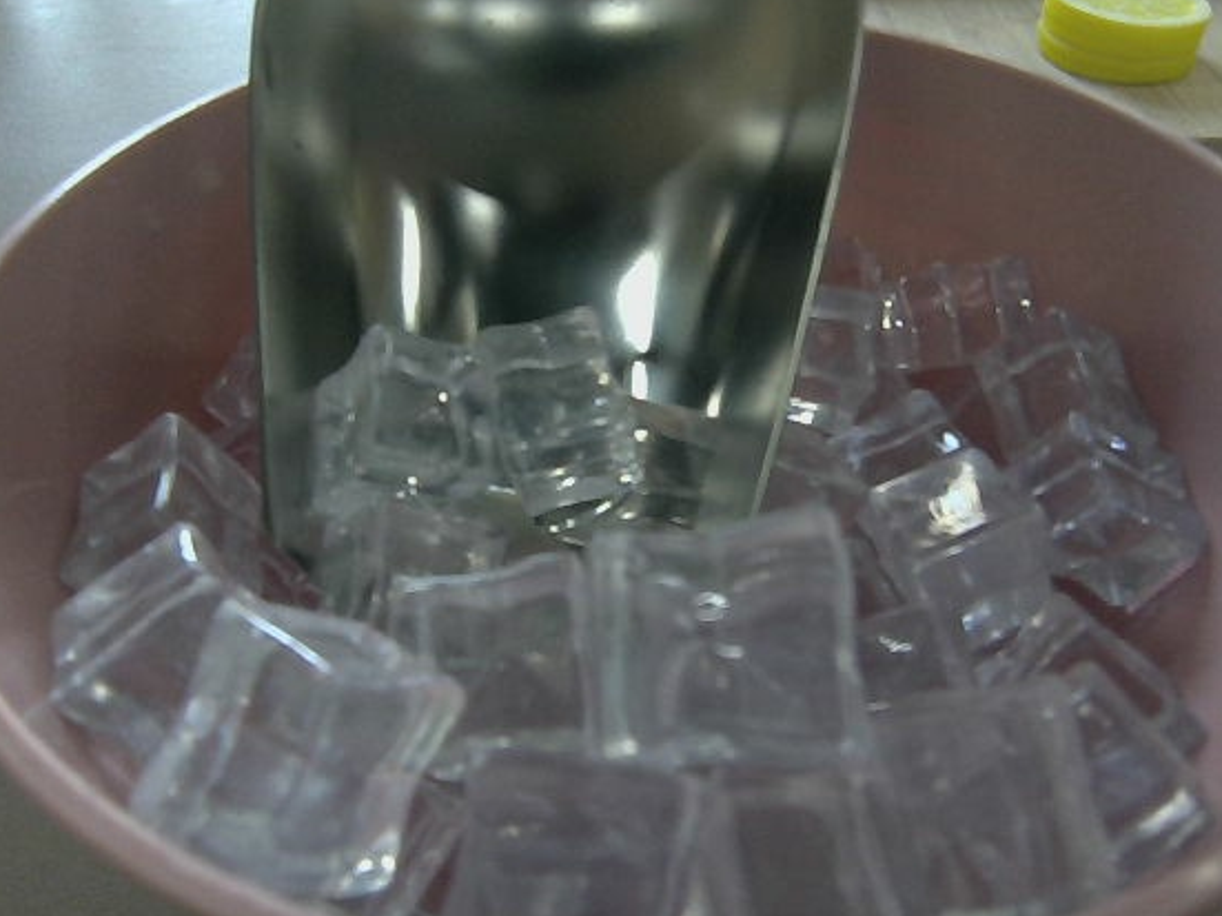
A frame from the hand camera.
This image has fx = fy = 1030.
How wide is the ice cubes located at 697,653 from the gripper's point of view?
0.033 meters

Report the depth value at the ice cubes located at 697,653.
0.125 meters

